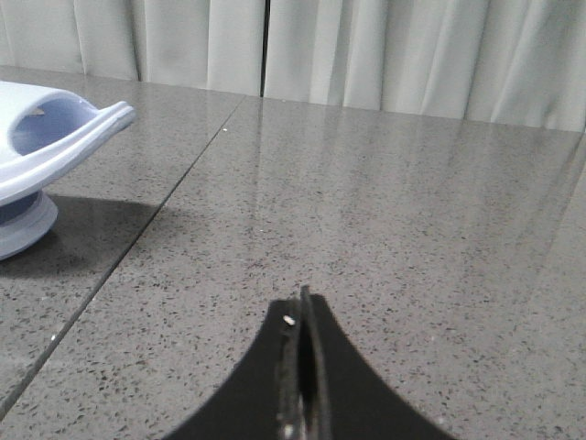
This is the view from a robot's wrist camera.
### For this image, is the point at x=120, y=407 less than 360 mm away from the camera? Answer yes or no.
yes

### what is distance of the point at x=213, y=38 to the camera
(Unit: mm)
698 mm

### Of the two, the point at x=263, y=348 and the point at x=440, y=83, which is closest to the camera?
the point at x=263, y=348

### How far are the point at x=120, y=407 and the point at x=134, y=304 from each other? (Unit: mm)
66 mm

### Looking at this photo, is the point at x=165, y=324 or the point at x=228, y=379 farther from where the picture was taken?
the point at x=165, y=324

